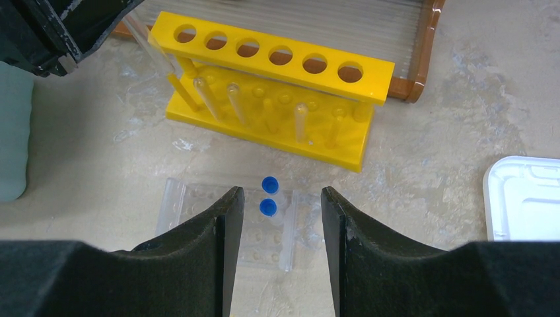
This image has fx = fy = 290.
Is a small rightward camera yaw a good way to centre the white lid?

yes

In the camera's view, shifting the gripper which way, left or right, would widen the sideways gap to the white lid?

left

